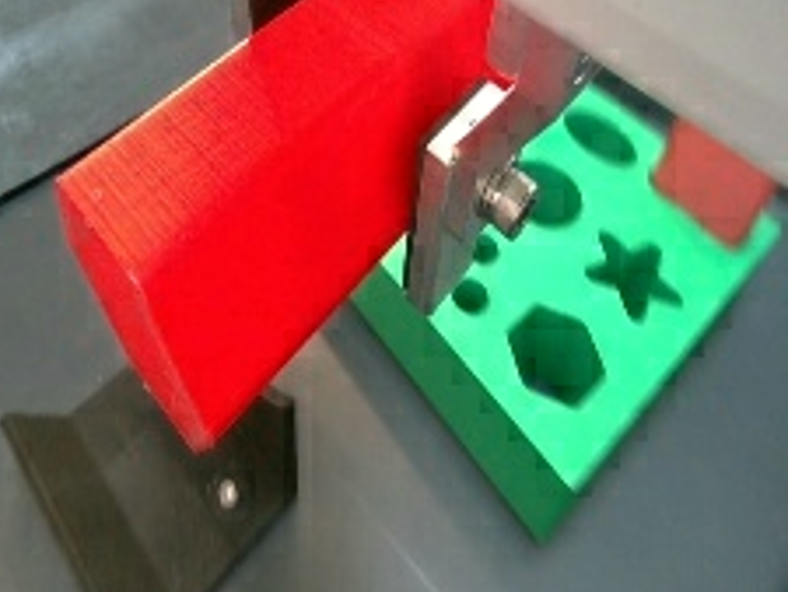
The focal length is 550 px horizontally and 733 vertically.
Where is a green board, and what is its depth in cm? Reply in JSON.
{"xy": [555, 341], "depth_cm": 32.7}
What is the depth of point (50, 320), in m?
0.364
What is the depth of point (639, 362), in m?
0.297
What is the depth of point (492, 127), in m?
0.121
